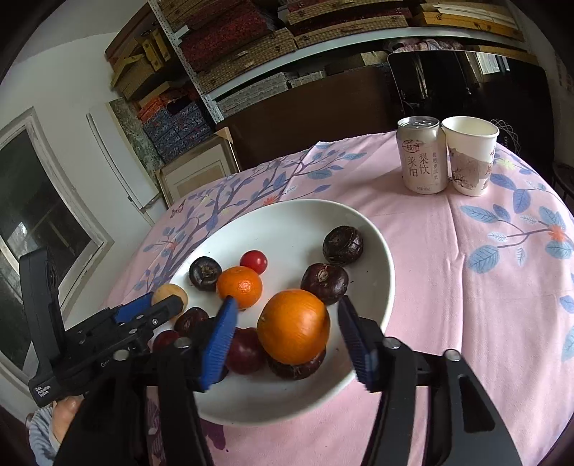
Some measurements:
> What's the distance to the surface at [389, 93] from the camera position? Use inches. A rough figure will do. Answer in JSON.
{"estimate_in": 28}
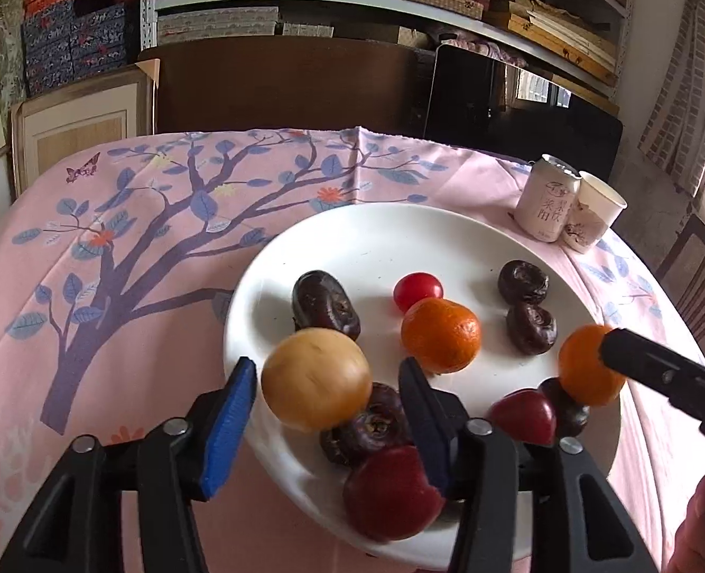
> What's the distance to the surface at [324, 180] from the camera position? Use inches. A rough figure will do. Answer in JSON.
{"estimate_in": 13}
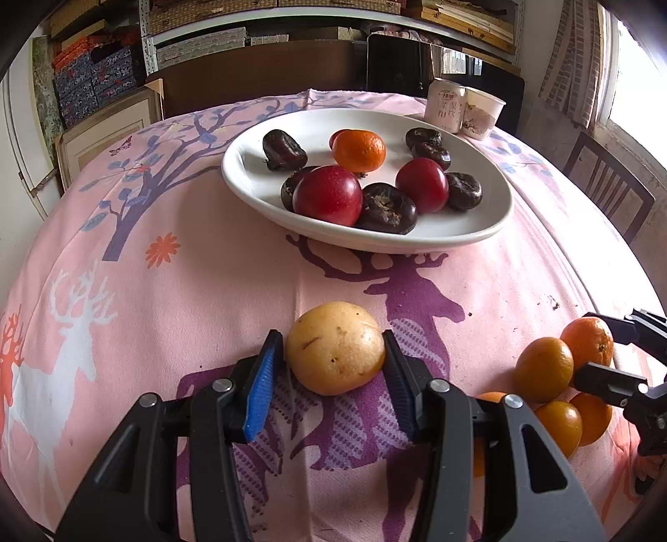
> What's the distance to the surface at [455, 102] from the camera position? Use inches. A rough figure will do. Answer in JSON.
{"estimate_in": 12}
